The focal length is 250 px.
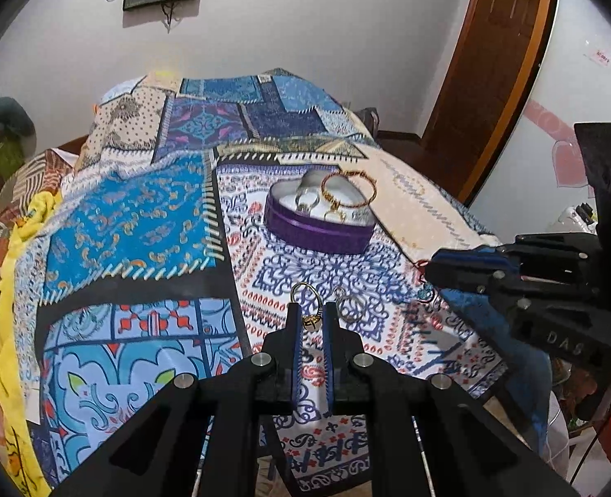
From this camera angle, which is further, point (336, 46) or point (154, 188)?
point (336, 46)

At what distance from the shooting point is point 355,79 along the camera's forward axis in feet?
4.692

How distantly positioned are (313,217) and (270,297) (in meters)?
0.070

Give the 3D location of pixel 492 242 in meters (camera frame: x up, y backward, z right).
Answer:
(0.009, -0.308, 0.285)

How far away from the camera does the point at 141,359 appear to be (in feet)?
0.416

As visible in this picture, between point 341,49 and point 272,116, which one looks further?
point 341,49

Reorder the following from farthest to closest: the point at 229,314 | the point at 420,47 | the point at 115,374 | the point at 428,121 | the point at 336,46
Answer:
the point at 428,121 > the point at 420,47 > the point at 336,46 > the point at 229,314 > the point at 115,374

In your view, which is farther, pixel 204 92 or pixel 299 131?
pixel 204 92

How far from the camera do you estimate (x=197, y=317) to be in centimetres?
16.2

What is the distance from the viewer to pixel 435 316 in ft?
0.596

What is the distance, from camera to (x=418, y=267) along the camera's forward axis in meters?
0.229

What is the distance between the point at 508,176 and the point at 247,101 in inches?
44.54

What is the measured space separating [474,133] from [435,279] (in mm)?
1924

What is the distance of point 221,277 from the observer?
7.65 inches

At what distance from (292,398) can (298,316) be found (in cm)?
4.5

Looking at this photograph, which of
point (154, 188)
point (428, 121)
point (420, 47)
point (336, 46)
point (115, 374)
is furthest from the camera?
point (428, 121)

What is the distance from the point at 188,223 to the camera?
0.225 m

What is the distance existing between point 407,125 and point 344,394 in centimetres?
234.8

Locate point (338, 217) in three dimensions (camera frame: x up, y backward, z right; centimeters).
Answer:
(2.8, -22.7, 3.0)

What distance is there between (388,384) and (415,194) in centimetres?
33.2

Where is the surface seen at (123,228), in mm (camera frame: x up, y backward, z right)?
(19, -202, -180)

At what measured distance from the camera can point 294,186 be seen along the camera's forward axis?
0.785 feet

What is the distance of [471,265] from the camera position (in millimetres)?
118
